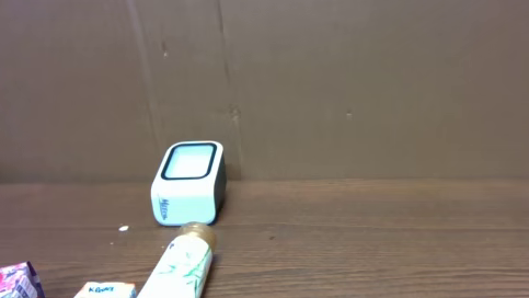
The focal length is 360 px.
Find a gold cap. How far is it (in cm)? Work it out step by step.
Pixel: (197, 229)
Opposite edges: (183, 225), (216, 241)
Span in pixels = √((216 - 183)² + (241 - 225)²) = 37 px
True span ≈ 4.4 cm
Distance from the camera = focal length · true span / span in pixels = 360 · 4.4 / 37 = 42.8 cm
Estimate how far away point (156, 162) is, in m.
0.664
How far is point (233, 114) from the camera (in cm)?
61.1
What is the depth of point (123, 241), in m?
0.485
